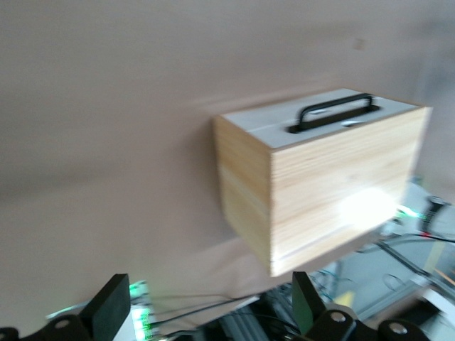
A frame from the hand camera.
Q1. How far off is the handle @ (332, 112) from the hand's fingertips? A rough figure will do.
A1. Looks like 42 centimeters.

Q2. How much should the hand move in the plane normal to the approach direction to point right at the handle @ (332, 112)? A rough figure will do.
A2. It's 19 centimeters to the right and 14 centimeters up in the gripper's frame.

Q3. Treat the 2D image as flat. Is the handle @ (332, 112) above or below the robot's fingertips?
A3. The handle @ (332, 112) appears above the robot's fingertips in the 2D image.

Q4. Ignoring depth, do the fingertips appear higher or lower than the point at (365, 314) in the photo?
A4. In the photo, the fingertips appear higher than the point at (365, 314).

